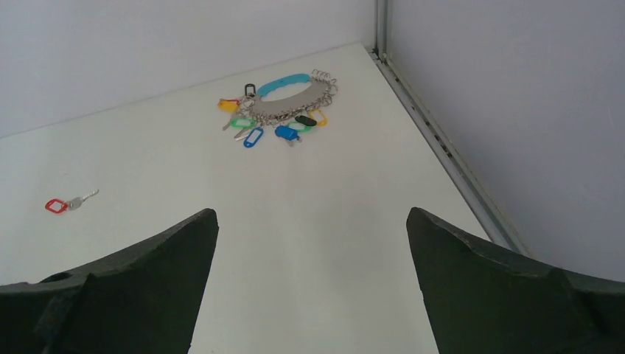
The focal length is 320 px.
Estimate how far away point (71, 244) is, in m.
0.498
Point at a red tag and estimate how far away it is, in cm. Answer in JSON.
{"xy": [55, 200], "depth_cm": 55.7}
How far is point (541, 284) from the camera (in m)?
0.064
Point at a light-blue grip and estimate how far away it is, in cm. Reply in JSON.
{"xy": [300, 77], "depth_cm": 67.4}
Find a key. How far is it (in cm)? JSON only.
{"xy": [74, 203], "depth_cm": 55.0}
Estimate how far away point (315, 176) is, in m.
0.513
